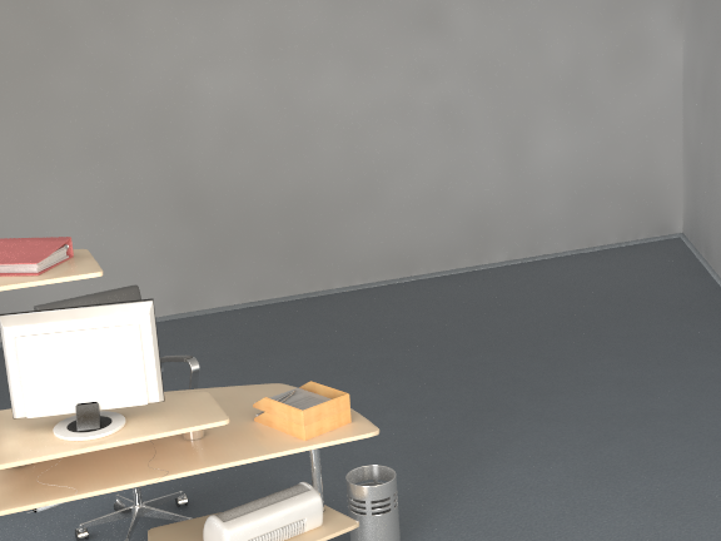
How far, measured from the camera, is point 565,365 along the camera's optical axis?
683 cm

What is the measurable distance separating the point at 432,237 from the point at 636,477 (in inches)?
163

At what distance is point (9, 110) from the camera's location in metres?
7.74

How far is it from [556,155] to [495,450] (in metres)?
4.29

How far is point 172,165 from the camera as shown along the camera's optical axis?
8222mm

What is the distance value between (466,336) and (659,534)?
2.98 metres

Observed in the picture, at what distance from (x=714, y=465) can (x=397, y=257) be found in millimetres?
4114

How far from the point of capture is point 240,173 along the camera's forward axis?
8.42 meters

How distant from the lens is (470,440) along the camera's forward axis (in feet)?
19.0

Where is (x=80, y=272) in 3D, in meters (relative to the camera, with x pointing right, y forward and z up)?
(-0.91, 3.61, -0.01)

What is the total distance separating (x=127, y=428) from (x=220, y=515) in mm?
568

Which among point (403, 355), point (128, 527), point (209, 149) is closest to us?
point (128, 527)

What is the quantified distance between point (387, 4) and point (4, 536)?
511 centimetres

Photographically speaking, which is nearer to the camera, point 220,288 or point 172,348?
point 172,348

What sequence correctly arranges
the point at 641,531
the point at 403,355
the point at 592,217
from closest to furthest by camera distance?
the point at 641,531, the point at 403,355, the point at 592,217

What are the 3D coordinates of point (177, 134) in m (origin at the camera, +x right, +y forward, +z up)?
(-1.35, 8.19, 1.00)

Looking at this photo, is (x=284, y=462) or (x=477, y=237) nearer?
(x=284, y=462)

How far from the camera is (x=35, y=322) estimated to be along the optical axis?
379cm

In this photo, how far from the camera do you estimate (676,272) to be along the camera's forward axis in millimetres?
8789

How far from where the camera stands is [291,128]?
8.49 metres

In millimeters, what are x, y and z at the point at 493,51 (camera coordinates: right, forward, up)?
(1082, 8974, 1773)

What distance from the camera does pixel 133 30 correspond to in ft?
26.0

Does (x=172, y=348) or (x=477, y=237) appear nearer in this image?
(x=172, y=348)
